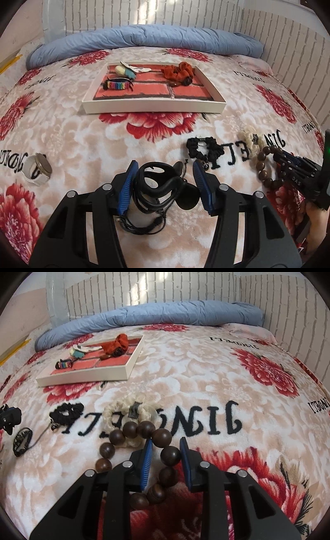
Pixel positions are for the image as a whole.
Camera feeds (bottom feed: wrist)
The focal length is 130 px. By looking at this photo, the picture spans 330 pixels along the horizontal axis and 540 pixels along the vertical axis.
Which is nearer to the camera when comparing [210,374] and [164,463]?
[164,463]

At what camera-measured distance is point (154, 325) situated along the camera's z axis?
0.68m

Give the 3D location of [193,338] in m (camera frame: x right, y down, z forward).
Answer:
(0.110, -0.267, 0.438)

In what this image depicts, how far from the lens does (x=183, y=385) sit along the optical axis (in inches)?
8.90

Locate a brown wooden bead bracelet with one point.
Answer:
[165, 437]

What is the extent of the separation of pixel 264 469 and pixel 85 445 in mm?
235

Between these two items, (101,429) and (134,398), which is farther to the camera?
(134,398)

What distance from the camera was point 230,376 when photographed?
0.25 metres

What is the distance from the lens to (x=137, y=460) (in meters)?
0.08

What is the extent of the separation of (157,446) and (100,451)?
67 mm

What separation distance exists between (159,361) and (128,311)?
696 millimetres

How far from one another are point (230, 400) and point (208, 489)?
0.18 meters

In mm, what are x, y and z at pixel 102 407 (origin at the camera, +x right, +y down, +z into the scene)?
(-108, 0, 198)

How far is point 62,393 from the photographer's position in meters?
0.23

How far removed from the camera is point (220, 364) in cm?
28.8

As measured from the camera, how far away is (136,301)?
86.8cm

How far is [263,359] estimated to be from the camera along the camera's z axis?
14.56 inches

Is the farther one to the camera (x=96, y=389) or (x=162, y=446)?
(x=96, y=389)
